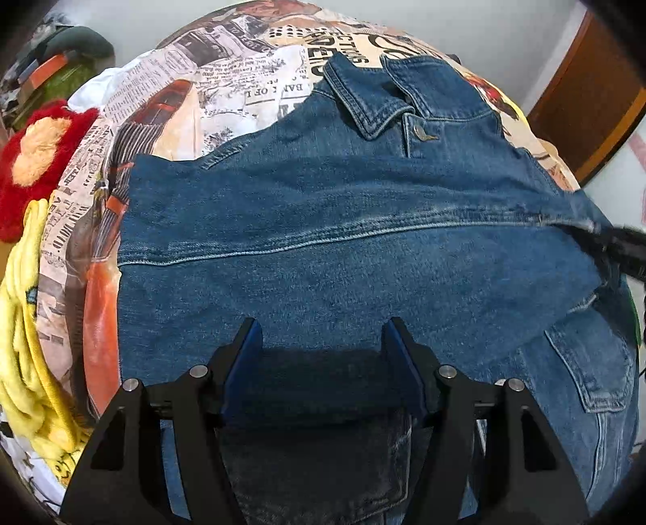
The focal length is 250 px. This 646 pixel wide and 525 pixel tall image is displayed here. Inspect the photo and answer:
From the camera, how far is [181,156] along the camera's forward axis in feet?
0.674

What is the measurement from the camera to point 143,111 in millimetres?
193

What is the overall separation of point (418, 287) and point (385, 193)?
0.231ft

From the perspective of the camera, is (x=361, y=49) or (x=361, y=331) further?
(x=361, y=49)

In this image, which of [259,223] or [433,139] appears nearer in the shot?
[259,223]

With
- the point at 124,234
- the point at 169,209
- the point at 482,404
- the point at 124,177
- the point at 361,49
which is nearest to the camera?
the point at 482,404

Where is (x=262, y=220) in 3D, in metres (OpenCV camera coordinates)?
(-0.041, -0.026, 0.158)

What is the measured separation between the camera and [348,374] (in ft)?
0.374

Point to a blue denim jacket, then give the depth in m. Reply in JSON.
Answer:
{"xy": [343, 242], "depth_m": 0.149}

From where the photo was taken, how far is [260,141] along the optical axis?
19.3cm

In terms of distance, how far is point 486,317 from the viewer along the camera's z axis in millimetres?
116

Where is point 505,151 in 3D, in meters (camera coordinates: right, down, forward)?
(0.204, -0.122, 0.204)

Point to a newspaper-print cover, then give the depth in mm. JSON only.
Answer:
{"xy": [225, 80], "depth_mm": 234}

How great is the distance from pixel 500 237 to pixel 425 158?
0.280 feet

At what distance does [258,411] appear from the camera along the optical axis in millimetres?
107

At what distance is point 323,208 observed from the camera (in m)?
0.160

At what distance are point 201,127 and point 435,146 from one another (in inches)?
9.25

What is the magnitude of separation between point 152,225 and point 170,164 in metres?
0.059

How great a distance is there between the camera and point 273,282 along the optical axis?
5.45 inches
